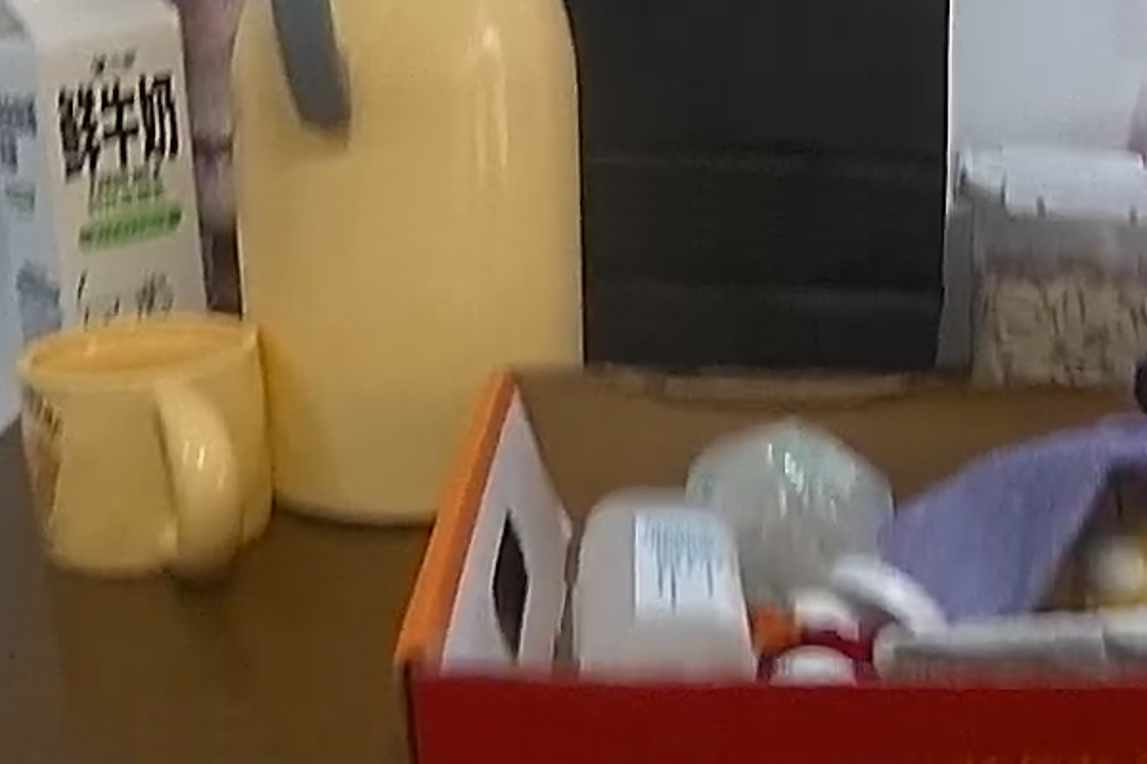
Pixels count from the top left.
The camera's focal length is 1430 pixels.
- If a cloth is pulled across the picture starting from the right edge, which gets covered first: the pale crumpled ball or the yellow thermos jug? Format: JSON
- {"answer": "the pale crumpled ball"}
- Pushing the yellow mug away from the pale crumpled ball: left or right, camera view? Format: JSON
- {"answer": "left"}
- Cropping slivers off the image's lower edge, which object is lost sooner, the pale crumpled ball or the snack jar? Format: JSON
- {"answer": "the pale crumpled ball"}
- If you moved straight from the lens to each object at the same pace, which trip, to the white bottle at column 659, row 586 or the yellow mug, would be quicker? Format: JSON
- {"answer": "the white bottle"}
